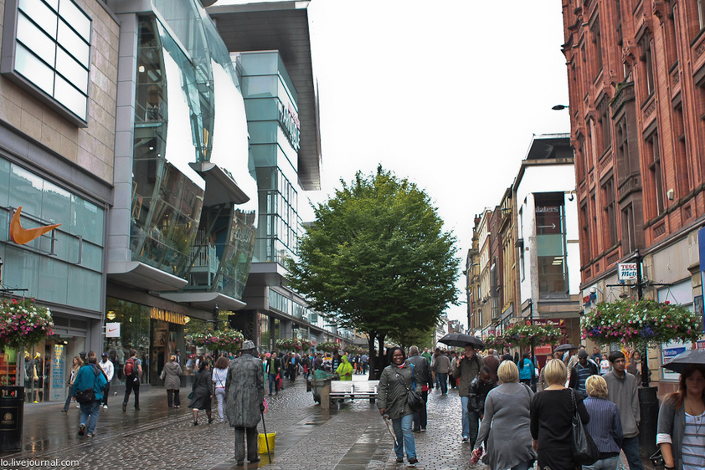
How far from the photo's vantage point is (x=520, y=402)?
7.45 metres

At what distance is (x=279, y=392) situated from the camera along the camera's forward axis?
34.4m

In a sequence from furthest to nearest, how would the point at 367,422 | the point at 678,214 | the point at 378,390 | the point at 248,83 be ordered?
the point at 248,83, the point at 678,214, the point at 367,422, the point at 378,390

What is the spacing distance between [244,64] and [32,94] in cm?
3508

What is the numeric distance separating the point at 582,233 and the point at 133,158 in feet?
71.7

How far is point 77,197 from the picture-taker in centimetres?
2731

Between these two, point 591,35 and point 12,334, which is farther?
point 591,35

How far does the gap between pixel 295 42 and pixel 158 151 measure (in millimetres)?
32242

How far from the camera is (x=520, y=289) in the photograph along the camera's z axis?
6429 cm

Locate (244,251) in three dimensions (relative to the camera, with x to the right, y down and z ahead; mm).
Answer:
(-6802, 1032, 47489)

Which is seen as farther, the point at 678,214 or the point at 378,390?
the point at 678,214

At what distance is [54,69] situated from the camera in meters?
24.8

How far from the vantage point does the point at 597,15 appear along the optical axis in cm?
3306

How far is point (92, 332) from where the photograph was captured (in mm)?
28950

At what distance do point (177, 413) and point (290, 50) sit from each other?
45.2 m

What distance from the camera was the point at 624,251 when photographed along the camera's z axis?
94.9 feet

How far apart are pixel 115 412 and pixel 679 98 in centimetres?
1908

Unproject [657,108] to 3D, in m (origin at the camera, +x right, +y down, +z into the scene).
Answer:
(9.83, -4.08, 24.35)

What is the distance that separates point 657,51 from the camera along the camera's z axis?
79.4 ft

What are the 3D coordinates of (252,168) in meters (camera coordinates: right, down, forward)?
(-6.88, -4.57, 51.65)

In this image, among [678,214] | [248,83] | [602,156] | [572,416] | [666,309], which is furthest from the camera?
[248,83]

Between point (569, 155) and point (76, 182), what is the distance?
152 feet
